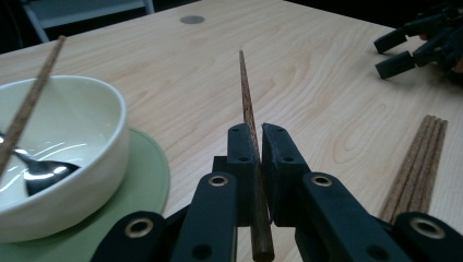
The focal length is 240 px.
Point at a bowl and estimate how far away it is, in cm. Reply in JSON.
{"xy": [75, 129], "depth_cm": 19.8}
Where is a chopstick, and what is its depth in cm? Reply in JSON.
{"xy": [411, 192], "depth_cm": 19.8}
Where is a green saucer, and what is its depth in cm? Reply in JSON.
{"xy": [140, 194], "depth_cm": 18.5}
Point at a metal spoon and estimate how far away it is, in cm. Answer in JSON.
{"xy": [45, 171], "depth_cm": 16.3}
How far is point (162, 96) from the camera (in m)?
0.28
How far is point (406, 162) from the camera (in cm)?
22.2
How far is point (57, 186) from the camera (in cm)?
11.2
